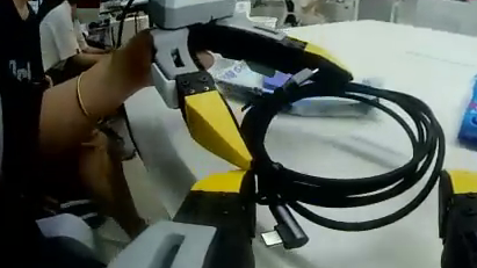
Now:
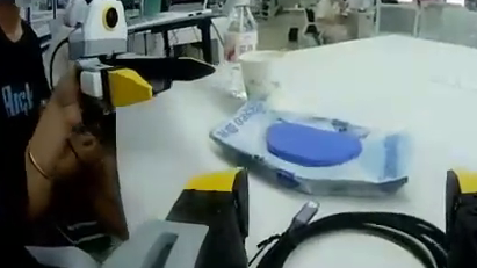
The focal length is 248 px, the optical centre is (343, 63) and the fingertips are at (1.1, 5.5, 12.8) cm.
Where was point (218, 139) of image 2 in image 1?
[220, 81]
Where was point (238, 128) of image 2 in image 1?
[236, 74]
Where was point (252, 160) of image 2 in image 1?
[252, 91]
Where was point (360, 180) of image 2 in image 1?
[341, 104]
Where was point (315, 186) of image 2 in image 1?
[305, 108]
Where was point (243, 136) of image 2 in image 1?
[241, 79]
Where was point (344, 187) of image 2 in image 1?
[328, 109]
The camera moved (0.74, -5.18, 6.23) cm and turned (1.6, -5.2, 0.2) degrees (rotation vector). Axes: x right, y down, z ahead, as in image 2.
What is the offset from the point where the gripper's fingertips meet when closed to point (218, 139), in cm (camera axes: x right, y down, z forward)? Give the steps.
In image 1: (220, 81)
Lens distortion: too large to triangulate
Depth by eye ≈ 23.6 cm
Right of the camera ≈ -13.7 cm
Down from the camera ≈ 8.3 cm
From the fingertips = (right, down, depth) - fingertips = (-13.7, 8.3, 23.6) - (1.1, 5.5, 12.8) = (-14.8, 2.8, 10.8) cm
If I closed now, would that point be between the fingertips? no
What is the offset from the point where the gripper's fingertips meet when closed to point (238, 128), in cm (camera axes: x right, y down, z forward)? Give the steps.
In image 1: (236, 74)
Lens distortion: too large to triangulate
Depth by eye ≈ 26.5 cm
Right of the camera ≈ -12.4 cm
Down from the camera ≈ 7.6 cm
From the fingertips = (right, down, depth) - fingertips = (-12.4, 7.6, 26.5) - (1.1, 5.5, 12.8) = (-13.5, 2.1, 13.7) cm
If I closed now, would that point be between the fingertips? no
